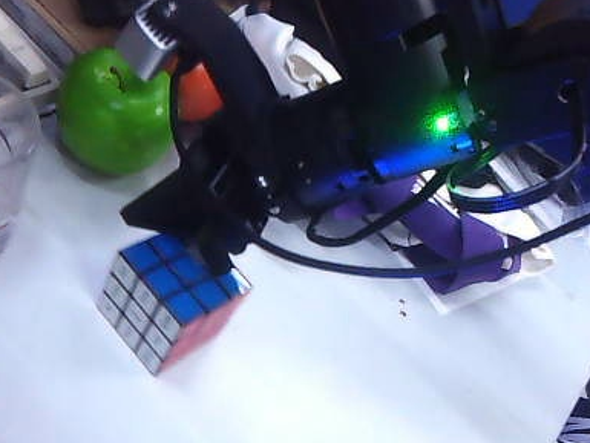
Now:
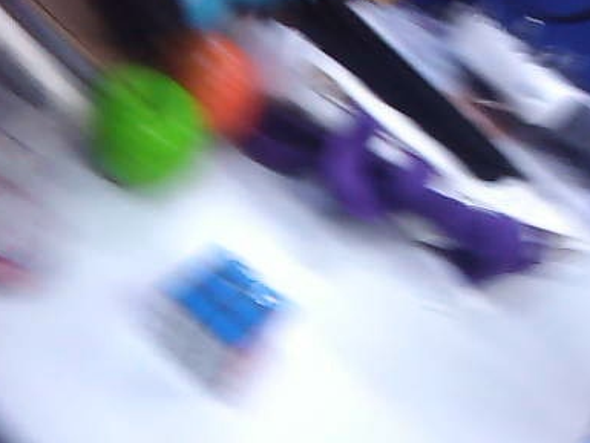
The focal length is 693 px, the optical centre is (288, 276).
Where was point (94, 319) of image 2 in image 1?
[44, 303]
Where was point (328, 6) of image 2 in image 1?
out of view
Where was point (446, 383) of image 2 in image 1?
[410, 388]
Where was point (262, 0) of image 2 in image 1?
out of view
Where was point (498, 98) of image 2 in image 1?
hidden
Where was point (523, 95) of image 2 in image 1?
hidden
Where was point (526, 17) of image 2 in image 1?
hidden
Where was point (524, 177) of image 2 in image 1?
[495, 182]
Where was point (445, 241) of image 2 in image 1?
[414, 242]
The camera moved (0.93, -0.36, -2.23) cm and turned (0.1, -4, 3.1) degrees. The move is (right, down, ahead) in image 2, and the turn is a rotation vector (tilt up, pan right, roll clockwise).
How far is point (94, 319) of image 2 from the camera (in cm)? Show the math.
Same point in image 1: (44, 303)
Lens distortion: small
Corrected for the turn = (44, 303) rotated by (-0.1, 4, -3.1) degrees = (99, 315)
Parallax in x = 99 − 94 = 5 px, too small to triangulate
Depth by eye ≈ 44.0 cm
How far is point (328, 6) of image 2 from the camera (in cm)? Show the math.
Same point in image 1: out of view, so can't triangulate
Depth by eye ≈ 60.2 cm
